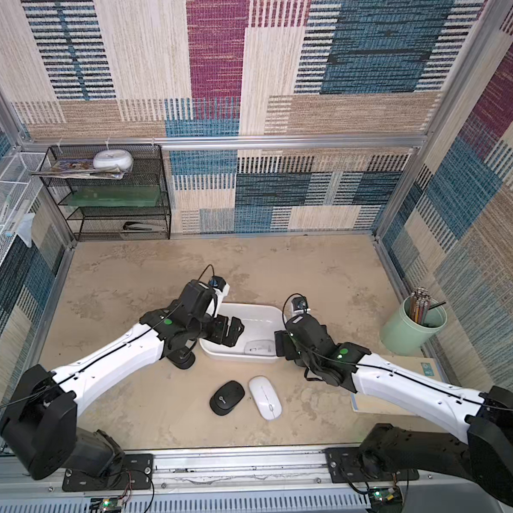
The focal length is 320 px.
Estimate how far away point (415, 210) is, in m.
1.053
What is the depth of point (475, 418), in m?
0.431
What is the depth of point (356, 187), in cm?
112.1
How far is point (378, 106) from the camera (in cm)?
89.7
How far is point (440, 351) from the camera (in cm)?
96.3
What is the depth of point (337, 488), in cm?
73.4
